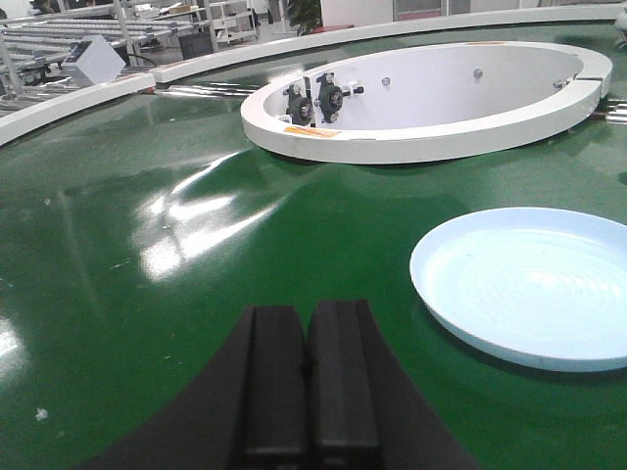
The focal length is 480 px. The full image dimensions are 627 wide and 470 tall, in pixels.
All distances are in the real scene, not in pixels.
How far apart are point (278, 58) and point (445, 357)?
127.9 centimetres

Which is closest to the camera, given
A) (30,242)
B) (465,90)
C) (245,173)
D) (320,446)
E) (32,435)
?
(320,446)

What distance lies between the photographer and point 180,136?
2.795ft

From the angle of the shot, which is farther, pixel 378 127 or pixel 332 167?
pixel 378 127

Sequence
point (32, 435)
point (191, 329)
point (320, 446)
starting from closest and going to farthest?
point (320, 446), point (32, 435), point (191, 329)

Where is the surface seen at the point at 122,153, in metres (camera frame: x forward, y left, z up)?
(0.813, 0.303, 0.103)

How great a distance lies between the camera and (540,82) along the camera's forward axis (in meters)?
0.922

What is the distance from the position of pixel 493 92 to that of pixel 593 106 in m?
0.410

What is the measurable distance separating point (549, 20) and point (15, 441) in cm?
155.0

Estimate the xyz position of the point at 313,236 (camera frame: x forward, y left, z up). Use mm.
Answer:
(471, -10, -21)

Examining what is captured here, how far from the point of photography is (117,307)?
16.10 inches

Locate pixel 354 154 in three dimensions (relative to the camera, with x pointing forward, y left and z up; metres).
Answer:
(0.606, -0.064, 0.076)

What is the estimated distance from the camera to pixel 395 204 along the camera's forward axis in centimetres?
51.0

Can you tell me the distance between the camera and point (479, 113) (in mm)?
1074

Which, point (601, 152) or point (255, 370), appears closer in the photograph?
point (255, 370)

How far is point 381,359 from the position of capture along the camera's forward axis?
0.314ft

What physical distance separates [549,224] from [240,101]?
0.748 meters

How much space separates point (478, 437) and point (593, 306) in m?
0.132

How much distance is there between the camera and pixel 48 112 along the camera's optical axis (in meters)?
1.069

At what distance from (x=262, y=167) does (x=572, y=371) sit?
45.9cm

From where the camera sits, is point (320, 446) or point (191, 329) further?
point (191, 329)

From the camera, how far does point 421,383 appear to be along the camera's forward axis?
0.298 metres

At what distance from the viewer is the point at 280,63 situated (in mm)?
1362
